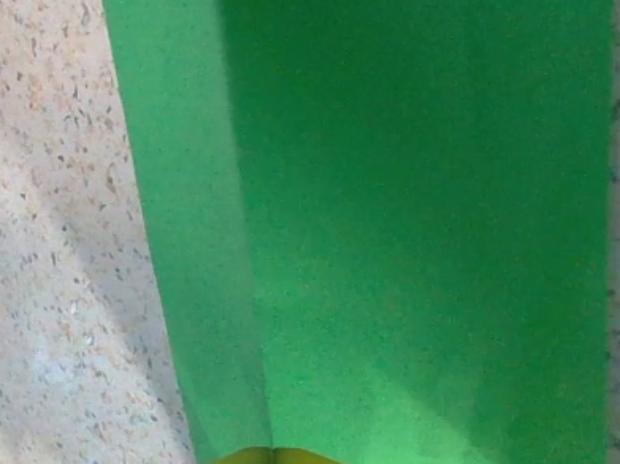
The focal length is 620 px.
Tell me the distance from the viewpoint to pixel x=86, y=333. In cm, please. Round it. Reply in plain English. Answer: Depth: 18 cm.
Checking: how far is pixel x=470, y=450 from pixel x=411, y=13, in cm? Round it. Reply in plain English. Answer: Around 7 cm.
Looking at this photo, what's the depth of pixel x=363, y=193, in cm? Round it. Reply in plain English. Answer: I'd say 10 cm.
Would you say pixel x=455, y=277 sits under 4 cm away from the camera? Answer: No
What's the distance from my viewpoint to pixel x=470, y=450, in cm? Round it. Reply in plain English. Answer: Somewhere near 10 cm.
